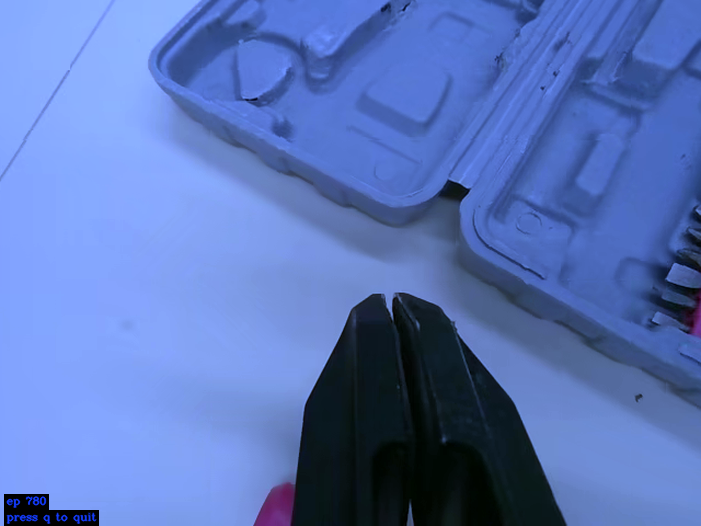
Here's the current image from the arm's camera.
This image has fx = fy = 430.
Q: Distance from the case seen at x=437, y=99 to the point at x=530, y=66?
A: Going straight from the point at x=530, y=66 to the case seen at x=437, y=99 covers 3.3 cm.
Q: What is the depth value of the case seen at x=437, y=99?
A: The distance from the camera to the case seen at x=437, y=99 is 15.6 cm.
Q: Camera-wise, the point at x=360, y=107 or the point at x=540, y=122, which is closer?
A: Out of the point at x=360, y=107 and the point at x=540, y=122, closest to the camera is the point at x=540, y=122.
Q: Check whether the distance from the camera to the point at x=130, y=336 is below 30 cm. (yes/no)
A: Yes.
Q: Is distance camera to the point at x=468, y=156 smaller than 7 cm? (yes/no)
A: No.
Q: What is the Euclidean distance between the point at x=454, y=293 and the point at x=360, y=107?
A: The actual distance between the point at x=454, y=293 and the point at x=360, y=107 is close to 7.7 cm.
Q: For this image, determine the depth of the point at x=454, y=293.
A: As far as I can tell, the point at x=454, y=293 is 13.7 cm from the camera.
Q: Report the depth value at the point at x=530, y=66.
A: Along the camera's viewing axis, the point at x=530, y=66 is 14.9 cm out.
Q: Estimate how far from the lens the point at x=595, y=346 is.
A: Relative to the camera, the point at x=595, y=346 sits at a depth of 13.1 cm.
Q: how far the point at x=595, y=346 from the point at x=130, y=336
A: Measured point to point, the point at x=595, y=346 and the point at x=130, y=336 are 14.8 cm apart.
